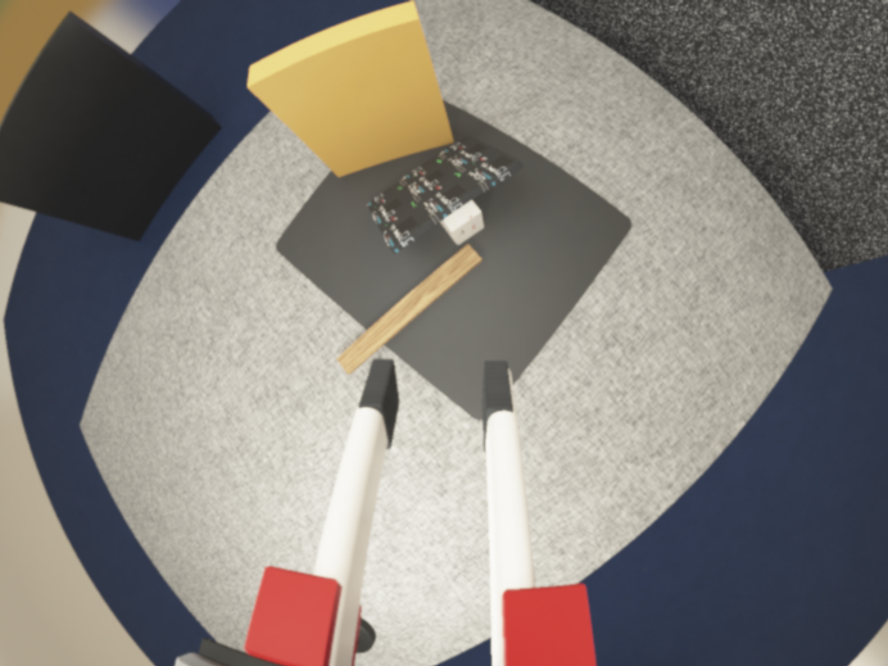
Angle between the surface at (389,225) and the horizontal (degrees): 36 deg
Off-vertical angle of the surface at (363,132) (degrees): 0 deg
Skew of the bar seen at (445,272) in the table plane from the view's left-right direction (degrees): 39 deg
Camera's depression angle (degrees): 80 deg
